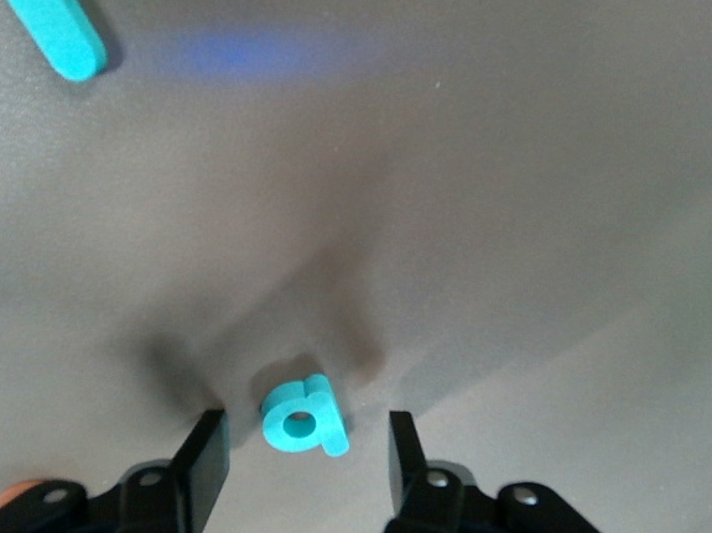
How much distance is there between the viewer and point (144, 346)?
135 millimetres

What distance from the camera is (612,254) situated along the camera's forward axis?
0.155 meters

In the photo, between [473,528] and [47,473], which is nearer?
[473,528]

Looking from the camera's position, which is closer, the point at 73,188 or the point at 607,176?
the point at 73,188

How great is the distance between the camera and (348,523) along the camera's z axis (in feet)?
0.642

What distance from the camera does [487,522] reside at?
0.107 metres

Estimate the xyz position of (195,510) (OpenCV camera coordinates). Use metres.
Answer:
(-0.041, 0.062, 0.121)

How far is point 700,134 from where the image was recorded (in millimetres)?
140

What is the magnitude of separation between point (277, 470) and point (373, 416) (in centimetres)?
4.0

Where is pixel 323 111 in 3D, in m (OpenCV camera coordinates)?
(-0.008, -0.037, 0.114)

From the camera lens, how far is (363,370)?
15.7cm

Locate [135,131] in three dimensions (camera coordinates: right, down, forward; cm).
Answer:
(-5.0, -3.1, 10.7)

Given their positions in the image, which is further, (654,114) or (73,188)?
(654,114)

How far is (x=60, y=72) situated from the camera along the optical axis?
3.61 inches

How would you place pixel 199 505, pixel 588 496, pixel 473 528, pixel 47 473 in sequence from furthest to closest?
1. pixel 588 496
2. pixel 47 473
3. pixel 199 505
4. pixel 473 528

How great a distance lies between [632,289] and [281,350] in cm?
12.0

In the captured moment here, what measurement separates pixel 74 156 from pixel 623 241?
158 millimetres

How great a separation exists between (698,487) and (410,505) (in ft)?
0.712

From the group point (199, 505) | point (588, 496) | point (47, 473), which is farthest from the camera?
point (588, 496)

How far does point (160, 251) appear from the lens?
0.401ft

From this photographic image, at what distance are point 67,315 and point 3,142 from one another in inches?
1.83

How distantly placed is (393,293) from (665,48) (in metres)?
0.097

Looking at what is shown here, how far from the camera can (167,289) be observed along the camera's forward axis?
128 mm
